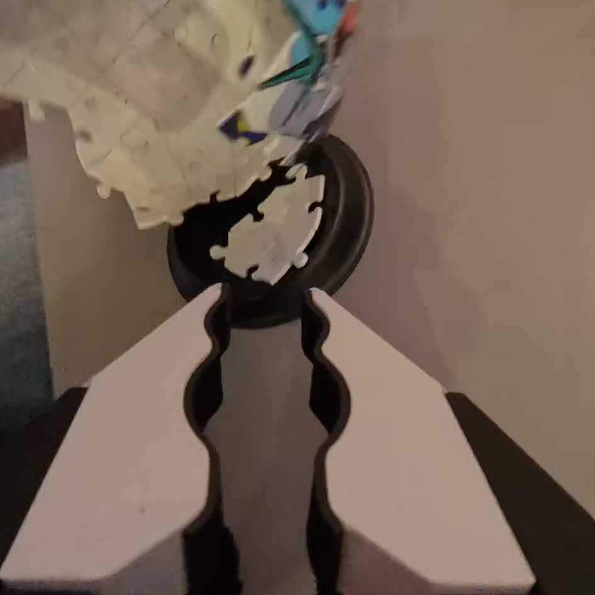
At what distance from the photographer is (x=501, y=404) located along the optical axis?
6.41 inches

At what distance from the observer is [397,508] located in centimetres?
7.1

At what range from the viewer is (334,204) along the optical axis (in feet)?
0.637

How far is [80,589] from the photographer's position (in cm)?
5.8

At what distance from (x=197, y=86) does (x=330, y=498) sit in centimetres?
17.8

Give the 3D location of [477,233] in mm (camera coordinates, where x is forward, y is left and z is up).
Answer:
(185, -61, 20)

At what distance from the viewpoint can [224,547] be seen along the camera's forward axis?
0.172m

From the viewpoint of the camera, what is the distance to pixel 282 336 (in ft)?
0.641

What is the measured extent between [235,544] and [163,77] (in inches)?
6.98

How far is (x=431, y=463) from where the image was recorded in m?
0.079

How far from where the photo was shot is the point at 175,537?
0.064m

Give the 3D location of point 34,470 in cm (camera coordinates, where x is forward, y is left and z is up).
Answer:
(7.3, 4.1, -2.7)
